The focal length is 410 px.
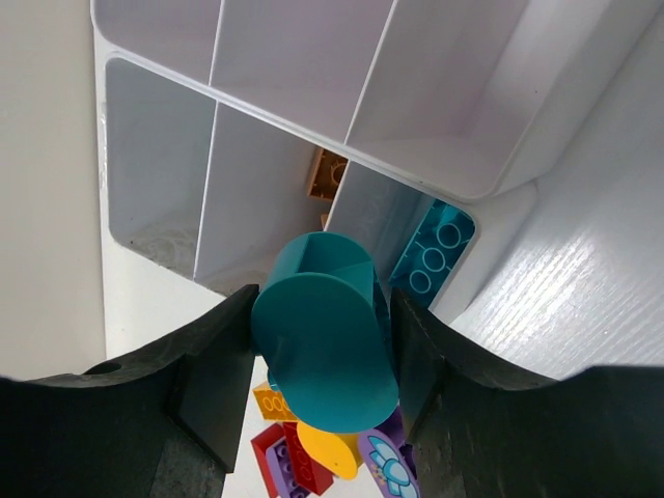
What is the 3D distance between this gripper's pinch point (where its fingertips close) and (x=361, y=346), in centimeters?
3.1

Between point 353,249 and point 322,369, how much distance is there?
4.4 cm

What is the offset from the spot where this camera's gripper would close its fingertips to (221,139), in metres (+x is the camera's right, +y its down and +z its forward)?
(-0.042, -0.062, 0.014)

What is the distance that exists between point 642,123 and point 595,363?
0.11m

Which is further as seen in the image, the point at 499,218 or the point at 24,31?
the point at 24,31

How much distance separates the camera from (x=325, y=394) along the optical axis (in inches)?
5.18

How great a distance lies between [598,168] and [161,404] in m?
0.18

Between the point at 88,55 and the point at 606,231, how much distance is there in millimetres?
555

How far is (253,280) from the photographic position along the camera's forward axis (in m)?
0.21

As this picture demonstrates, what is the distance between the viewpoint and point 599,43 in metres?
0.12

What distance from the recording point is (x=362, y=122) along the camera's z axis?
0.14m

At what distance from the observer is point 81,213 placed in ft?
1.91

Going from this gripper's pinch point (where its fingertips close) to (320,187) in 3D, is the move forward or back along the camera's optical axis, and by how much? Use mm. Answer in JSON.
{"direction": "forward", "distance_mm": 65}

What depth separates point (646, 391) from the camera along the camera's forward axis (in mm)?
33

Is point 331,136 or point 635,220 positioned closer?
point 331,136

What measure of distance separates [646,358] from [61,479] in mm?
213

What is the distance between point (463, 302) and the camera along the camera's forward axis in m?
0.21

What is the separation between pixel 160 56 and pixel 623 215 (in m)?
0.20

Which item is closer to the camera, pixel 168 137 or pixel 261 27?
pixel 261 27

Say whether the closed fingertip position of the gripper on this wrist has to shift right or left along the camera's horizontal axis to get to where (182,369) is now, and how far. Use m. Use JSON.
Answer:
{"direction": "left", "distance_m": 0.026}

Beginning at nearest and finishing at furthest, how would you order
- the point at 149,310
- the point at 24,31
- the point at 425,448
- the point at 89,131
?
the point at 425,448 < the point at 24,31 < the point at 89,131 < the point at 149,310

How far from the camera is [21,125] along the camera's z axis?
0.47 m

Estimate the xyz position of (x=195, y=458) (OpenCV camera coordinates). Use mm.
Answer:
(-32, 46, 88)

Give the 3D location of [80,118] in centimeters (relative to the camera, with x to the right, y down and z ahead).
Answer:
(-32.8, -16.0, 50.7)

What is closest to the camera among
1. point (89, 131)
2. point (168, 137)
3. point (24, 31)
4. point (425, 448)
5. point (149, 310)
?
point (425, 448)

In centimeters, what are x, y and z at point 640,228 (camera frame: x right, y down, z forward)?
(12.5, -0.7, 16.7)

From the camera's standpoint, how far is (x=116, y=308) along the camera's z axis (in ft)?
2.20
